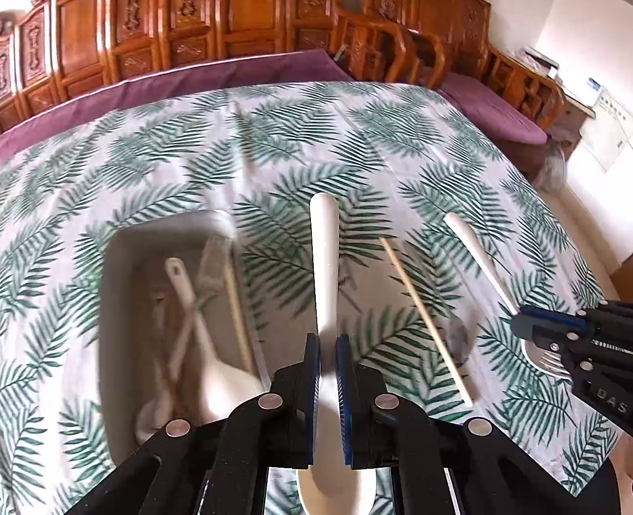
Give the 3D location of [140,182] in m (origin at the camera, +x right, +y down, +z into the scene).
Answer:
(-0.230, -0.099, 0.335)

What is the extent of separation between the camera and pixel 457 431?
6.6 cm

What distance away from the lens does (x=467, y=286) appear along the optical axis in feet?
0.959

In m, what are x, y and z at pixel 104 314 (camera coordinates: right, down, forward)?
(-0.164, 0.042, 0.185)

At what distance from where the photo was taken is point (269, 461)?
0.212 ft

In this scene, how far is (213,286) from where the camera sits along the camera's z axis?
258 millimetres

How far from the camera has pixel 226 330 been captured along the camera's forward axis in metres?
0.239

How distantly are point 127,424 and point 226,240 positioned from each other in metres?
0.181

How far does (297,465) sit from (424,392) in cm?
19.6

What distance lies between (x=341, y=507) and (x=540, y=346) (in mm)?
150

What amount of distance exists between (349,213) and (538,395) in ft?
0.962

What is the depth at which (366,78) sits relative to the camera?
81.1 centimetres

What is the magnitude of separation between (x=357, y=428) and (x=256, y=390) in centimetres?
13.8

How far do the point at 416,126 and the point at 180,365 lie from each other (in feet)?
1.683

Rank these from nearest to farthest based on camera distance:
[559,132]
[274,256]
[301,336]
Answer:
[301,336] < [274,256] < [559,132]

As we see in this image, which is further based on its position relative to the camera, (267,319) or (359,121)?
(359,121)

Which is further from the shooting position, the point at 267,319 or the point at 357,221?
the point at 357,221

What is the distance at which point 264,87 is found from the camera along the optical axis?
1.691 ft

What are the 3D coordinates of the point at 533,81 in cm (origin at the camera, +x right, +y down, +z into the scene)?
(93.5, -78.6, 87.9)

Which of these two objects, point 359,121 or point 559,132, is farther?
point 559,132

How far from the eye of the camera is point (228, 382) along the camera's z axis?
7.48 inches

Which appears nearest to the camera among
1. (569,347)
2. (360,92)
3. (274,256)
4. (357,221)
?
(569,347)

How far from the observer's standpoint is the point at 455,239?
1.085 feet
